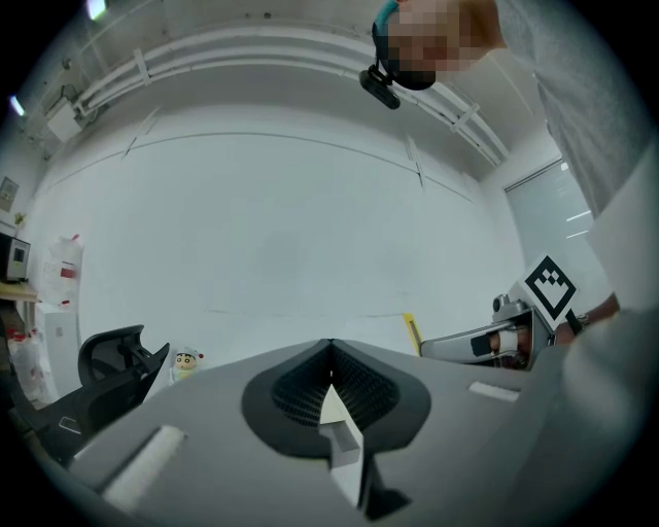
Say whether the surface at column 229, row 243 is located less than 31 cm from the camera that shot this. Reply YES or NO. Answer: NO
